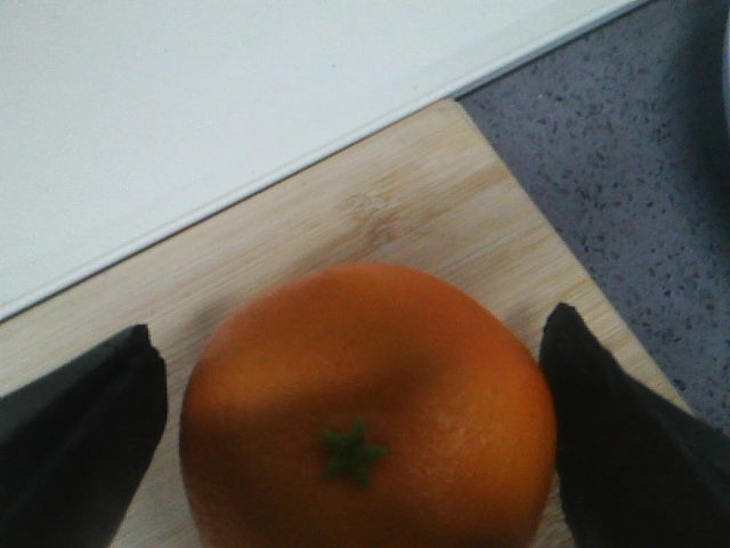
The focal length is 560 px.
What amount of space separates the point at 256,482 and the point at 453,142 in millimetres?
123

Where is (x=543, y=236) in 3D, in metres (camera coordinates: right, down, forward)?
(0.052, -0.003, 0.164)

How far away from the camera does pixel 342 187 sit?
0.171 metres

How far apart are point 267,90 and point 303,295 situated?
121 millimetres

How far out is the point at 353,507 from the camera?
0.078 m

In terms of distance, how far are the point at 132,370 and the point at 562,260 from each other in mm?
119

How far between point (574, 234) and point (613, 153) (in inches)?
1.31

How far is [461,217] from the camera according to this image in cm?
16.7

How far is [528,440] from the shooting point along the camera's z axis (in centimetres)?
8.5

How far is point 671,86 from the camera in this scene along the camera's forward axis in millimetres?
197

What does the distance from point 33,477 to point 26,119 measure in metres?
0.168

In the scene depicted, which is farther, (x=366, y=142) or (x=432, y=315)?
(x=366, y=142)

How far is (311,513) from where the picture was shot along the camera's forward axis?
7.8 centimetres

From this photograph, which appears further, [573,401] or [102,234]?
[102,234]

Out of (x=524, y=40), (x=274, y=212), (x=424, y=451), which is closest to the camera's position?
(x=424, y=451)

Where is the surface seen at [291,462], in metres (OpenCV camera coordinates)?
(-0.011, 0.031, 0.081)

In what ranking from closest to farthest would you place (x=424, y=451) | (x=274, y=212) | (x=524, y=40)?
(x=424, y=451), (x=274, y=212), (x=524, y=40)

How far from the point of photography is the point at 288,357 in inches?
3.39

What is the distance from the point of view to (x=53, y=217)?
0.598ft

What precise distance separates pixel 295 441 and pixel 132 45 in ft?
0.584

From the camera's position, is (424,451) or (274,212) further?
(274,212)

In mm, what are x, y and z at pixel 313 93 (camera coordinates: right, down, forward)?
(-19, -54, 196)

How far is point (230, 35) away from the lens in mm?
207
